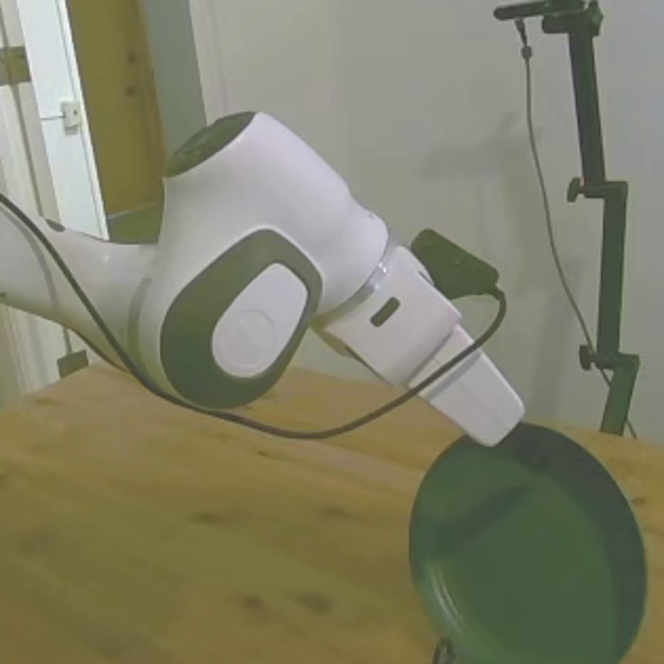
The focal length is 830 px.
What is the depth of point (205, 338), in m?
0.461
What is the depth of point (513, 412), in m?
0.517
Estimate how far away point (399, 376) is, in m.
0.502
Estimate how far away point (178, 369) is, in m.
0.468
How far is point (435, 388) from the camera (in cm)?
50.5
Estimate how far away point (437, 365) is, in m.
0.507
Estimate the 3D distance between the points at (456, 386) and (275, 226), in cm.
14.7
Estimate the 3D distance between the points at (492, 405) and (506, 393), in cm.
1.2
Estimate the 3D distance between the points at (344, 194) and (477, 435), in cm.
17.0
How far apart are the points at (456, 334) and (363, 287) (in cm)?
6.4
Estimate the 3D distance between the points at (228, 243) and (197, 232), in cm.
1.9
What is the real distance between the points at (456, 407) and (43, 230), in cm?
28.4
